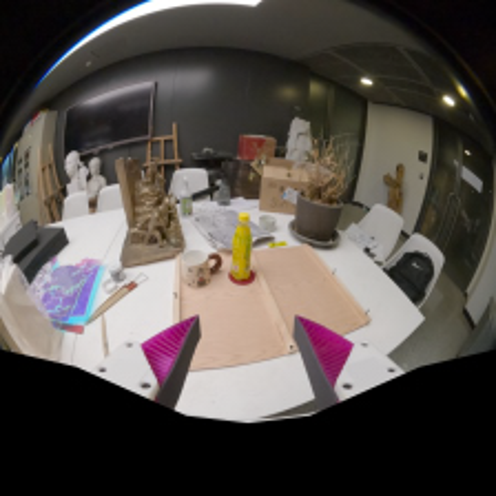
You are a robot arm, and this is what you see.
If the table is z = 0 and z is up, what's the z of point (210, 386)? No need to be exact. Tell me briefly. It's 0 centimeters up.
